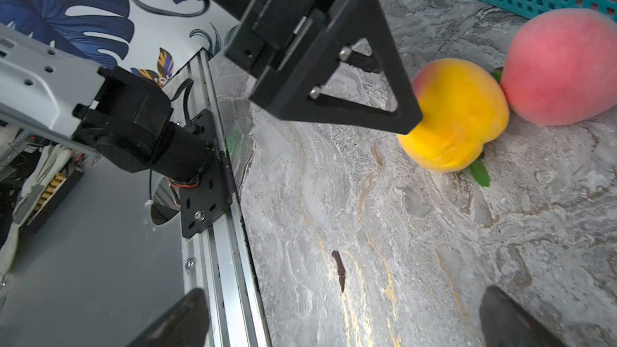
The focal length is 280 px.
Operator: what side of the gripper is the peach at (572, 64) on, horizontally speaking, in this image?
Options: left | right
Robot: right
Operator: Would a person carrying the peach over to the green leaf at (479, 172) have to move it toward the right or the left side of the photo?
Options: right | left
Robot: left
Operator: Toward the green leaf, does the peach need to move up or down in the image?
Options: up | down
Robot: down
